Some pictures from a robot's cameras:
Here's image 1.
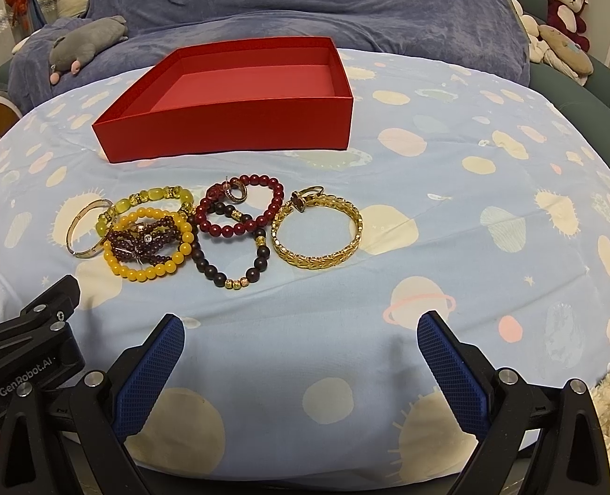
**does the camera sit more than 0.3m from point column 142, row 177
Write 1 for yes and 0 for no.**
0

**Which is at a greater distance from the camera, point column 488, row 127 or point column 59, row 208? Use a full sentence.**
As for point column 488, row 127 and point column 59, row 208, the farther away is point column 488, row 127.

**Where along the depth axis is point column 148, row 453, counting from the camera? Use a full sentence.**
Seen from the camera, point column 148, row 453 lies at a depth of 0.102m.

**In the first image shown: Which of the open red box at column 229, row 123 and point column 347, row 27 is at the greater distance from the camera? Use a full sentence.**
Of the open red box at column 229, row 123 and point column 347, row 27, the one sitting further away is point column 347, row 27.

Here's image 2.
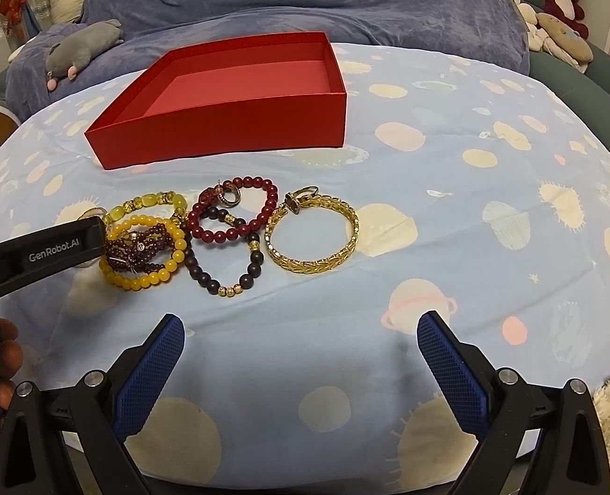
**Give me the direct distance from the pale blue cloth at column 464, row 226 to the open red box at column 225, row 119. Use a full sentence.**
distance from the pale blue cloth at column 464, row 226 to the open red box at column 225, row 119 is roughly 0.194m

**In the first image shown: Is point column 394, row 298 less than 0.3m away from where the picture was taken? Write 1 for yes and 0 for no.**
1

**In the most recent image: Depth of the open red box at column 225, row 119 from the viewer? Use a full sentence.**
The range from the camera to the open red box at column 225, row 119 is 0.205m.

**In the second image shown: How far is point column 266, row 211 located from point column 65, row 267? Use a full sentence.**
Point column 266, row 211 and point column 65, row 267 sit about 0.125m from each other.

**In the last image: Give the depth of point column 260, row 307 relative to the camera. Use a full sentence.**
Seen from the camera, point column 260, row 307 lies at a depth of 0.152m.

